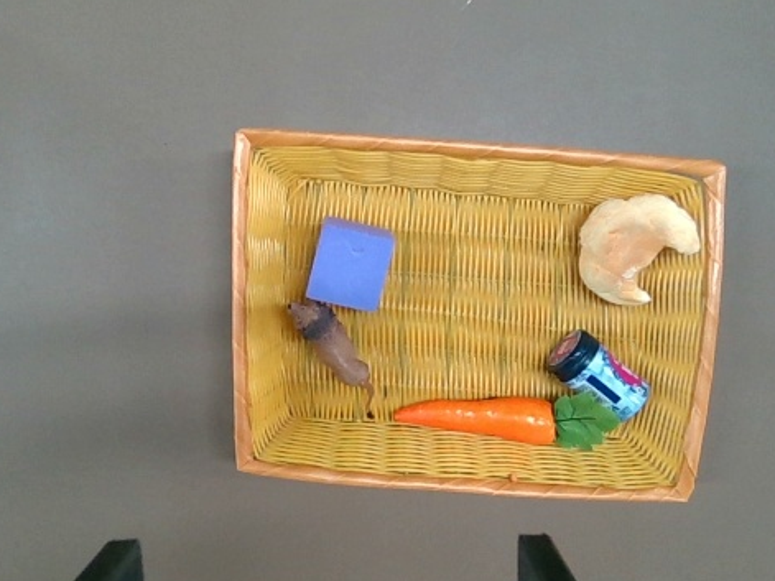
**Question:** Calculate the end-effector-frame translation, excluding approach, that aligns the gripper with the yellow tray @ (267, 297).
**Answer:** left: 7.7 centimeters and up: 3.0 centimeters

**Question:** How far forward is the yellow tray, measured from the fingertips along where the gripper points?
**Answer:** 38.4 centimeters

